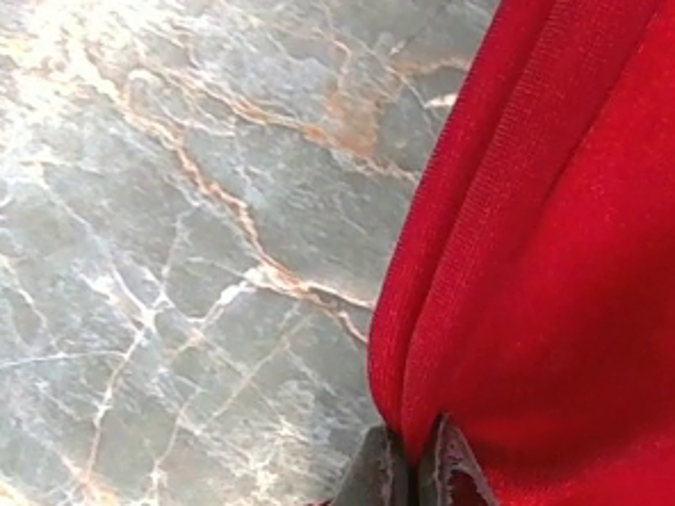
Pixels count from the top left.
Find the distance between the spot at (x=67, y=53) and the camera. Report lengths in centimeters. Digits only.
15.9
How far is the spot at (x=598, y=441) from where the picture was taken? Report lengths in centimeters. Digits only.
15.4
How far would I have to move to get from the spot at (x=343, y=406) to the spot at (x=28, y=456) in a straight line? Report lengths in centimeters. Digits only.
5.7
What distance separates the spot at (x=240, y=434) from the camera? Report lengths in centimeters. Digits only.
17.0
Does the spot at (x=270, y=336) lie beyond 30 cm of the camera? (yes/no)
no
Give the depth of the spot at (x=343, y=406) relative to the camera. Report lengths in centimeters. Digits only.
16.6
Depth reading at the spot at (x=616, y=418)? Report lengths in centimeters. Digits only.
15.3
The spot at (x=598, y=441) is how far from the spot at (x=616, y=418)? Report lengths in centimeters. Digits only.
0.5
